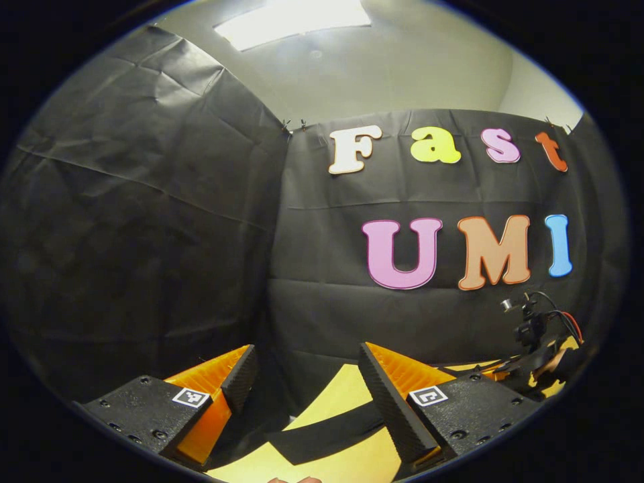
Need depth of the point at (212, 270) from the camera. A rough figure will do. 57 cm
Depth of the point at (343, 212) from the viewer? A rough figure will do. 92 cm
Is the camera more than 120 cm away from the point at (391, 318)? nope
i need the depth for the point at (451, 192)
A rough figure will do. 72 cm
